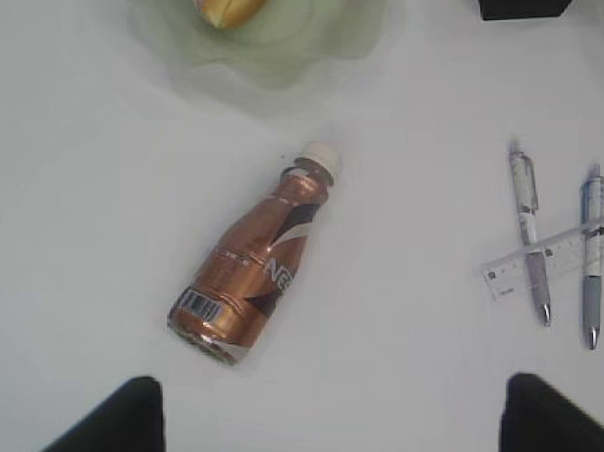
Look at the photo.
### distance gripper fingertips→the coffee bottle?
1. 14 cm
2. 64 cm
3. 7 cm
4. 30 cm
4

